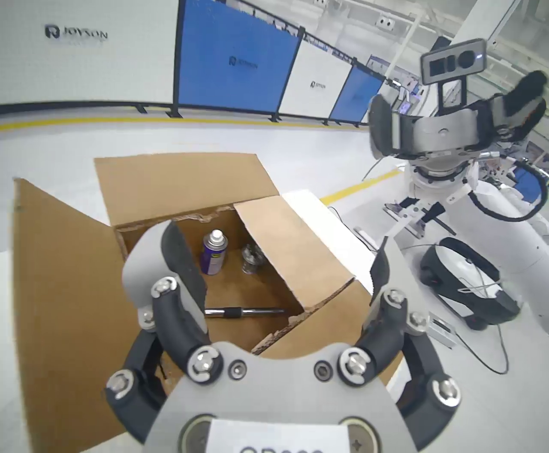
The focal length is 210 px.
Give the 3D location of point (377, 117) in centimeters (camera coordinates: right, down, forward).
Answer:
(9.2, -10.3, 19.0)

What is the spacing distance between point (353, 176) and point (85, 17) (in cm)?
286.1

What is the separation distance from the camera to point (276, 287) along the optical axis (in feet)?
1.541

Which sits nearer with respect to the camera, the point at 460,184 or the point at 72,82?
the point at 460,184

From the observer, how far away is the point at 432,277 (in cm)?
151.8

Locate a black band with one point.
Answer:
(232, 312)

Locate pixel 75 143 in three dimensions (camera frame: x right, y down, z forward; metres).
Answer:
(-1.471, -0.596, 1.379)

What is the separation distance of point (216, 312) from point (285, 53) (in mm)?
3032

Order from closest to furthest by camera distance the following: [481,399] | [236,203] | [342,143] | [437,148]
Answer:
1. [437,148]
2. [236,203]
3. [481,399]
4. [342,143]

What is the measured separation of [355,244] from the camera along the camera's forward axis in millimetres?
698

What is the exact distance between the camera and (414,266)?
1676 mm

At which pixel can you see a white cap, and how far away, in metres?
[216,234], 0.373 metres

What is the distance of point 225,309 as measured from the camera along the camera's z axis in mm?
383

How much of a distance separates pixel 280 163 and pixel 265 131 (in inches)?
29.51

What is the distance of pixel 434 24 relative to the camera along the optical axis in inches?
208.21

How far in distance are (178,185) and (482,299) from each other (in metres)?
1.919

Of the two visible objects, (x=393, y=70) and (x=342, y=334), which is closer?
(x=342, y=334)

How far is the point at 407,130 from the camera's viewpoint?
0.698 feet

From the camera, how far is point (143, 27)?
4.823 ft
